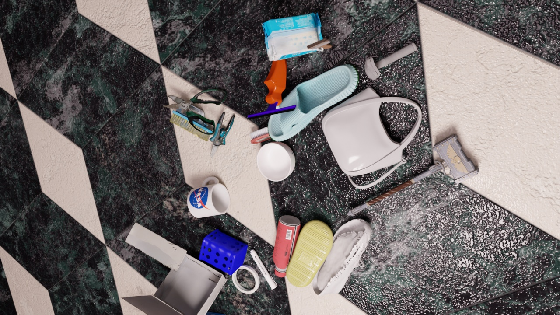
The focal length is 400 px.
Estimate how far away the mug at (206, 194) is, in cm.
120.1
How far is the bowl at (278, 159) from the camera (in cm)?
108.4
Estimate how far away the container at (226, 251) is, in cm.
121.7
